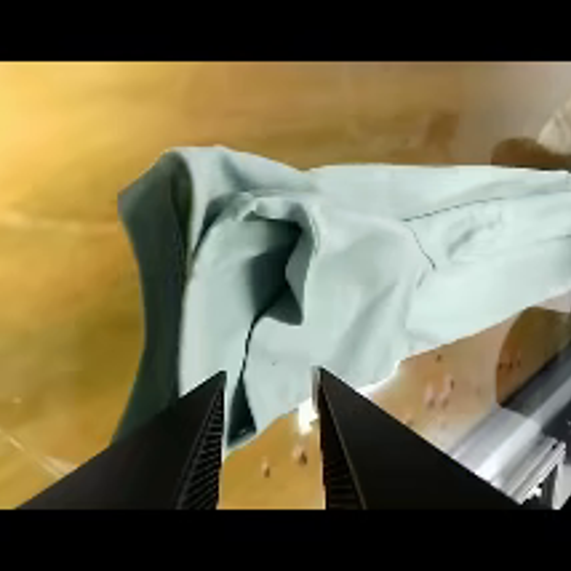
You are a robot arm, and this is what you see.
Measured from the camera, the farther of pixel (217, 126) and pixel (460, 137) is pixel (460, 137).
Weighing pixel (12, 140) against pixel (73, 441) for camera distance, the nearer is pixel (12, 140).
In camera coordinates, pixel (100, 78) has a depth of 0.301m.
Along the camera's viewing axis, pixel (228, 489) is 0.438m out.
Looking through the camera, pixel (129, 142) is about 0.320m away.
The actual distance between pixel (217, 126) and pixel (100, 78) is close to 0.077m.
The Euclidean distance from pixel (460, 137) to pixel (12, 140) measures 0.402m.
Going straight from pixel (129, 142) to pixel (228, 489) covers 0.246m.
